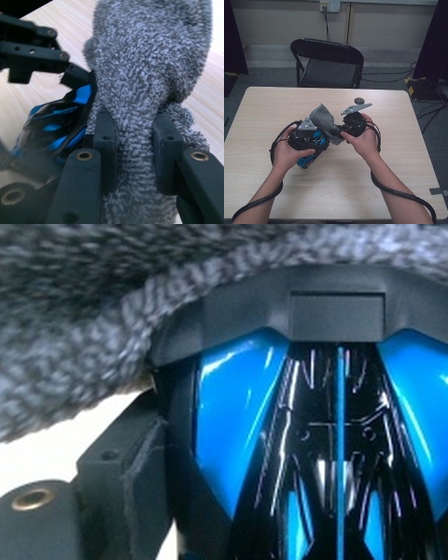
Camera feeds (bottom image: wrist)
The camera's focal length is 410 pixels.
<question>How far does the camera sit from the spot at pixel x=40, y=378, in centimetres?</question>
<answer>That's 8.5 centimetres.</answer>
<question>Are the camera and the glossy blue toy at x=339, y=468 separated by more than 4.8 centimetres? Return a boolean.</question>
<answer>True</answer>
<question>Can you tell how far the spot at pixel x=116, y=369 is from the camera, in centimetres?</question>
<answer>Close to 8.4 centimetres.</answer>
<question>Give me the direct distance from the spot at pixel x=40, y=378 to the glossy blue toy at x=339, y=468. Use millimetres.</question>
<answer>Roughly 59 millimetres.</answer>
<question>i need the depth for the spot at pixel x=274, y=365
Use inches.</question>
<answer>I'd estimate 2.9 inches.</answer>
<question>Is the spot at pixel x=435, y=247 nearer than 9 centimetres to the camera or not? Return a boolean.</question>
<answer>True</answer>
